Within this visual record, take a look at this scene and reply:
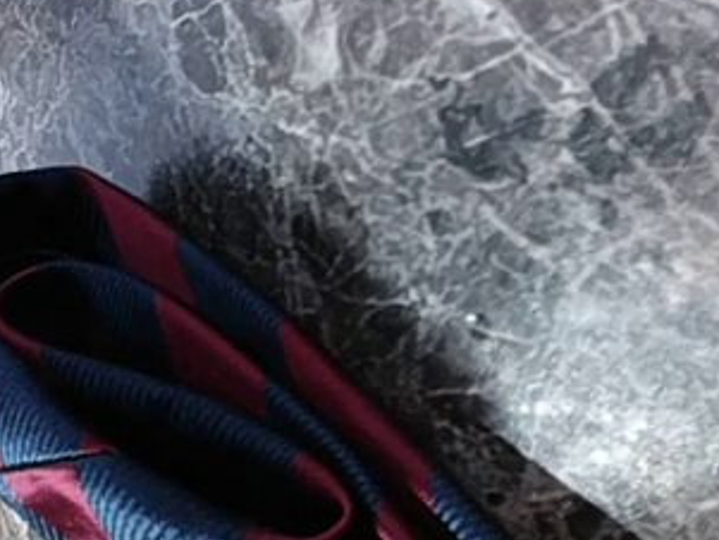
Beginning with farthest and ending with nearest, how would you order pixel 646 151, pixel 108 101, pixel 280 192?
pixel 108 101
pixel 280 192
pixel 646 151

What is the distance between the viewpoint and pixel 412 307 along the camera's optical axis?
93mm

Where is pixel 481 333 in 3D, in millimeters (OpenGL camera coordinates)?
(13, -7, -85)

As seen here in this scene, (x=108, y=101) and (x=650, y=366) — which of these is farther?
(x=108, y=101)

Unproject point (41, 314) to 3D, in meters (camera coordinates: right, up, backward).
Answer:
(-0.048, -0.007, -0.118)

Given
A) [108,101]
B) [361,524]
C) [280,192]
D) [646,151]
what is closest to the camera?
[646,151]

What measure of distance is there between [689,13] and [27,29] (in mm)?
160

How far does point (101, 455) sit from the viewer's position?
0.09 m

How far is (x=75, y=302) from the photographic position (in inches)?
4.68

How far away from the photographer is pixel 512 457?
84 mm

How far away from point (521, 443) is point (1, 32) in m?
0.17

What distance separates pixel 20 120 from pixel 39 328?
0.09 meters

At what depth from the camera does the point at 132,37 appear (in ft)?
0.45

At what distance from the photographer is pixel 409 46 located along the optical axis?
0.286 feet

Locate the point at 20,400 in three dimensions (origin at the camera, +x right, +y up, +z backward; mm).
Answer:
(-42, -16, -94)

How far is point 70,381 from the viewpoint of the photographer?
0.324 ft

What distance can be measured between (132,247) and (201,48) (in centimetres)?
3.3

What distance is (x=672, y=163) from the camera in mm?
66

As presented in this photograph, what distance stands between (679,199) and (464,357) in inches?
1.21

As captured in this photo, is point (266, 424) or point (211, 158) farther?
point (211, 158)

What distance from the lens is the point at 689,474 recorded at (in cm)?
6.8

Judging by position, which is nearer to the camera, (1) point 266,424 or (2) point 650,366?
(2) point 650,366
